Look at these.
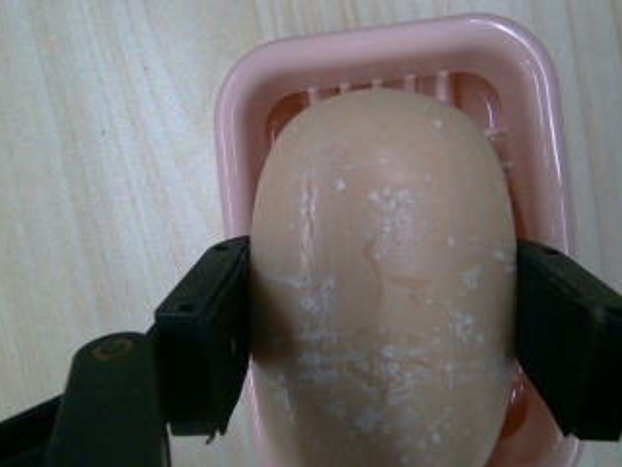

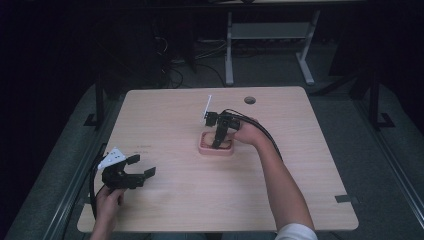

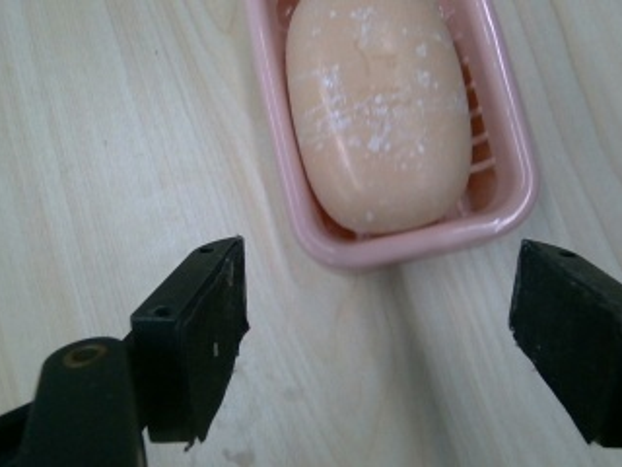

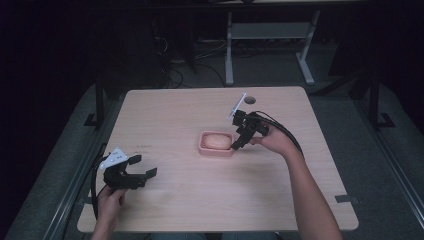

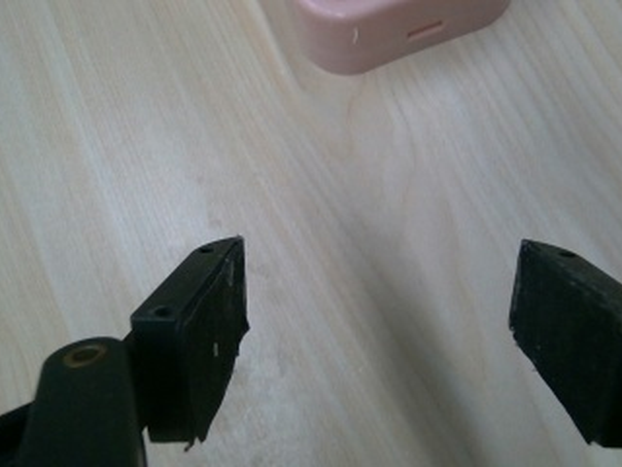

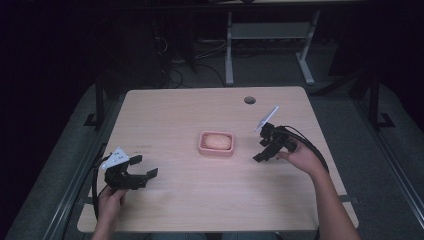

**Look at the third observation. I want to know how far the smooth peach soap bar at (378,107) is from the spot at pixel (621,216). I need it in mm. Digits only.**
110

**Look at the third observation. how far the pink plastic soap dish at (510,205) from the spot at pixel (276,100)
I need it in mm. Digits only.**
84

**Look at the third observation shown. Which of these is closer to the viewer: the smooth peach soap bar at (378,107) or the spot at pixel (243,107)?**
smooth peach soap bar at (378,107)

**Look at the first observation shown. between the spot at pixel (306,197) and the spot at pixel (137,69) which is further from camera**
spot at pixel (137,69)

